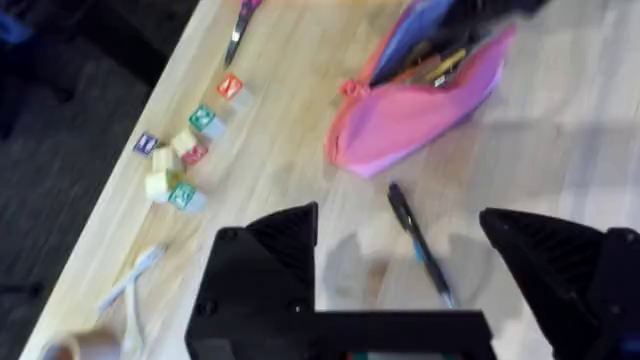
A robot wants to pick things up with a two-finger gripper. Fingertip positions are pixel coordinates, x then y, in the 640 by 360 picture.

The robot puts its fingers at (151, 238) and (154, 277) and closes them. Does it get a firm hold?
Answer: Yes

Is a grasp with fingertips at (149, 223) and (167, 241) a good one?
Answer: No

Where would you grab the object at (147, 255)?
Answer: [[135, 257], [146, 276]]

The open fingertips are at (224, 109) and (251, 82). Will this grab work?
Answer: Yes

